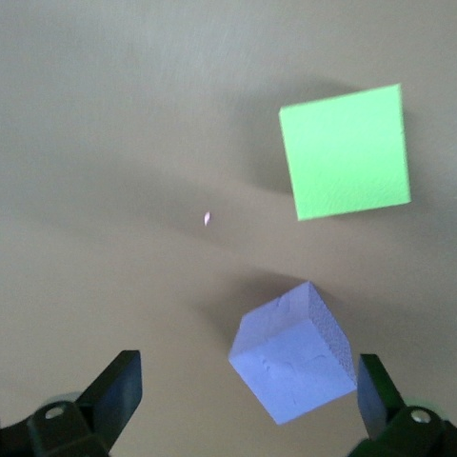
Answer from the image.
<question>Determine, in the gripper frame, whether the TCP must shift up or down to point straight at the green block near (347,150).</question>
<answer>up</answer>
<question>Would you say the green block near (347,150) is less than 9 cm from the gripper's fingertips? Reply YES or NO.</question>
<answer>NO</answer>
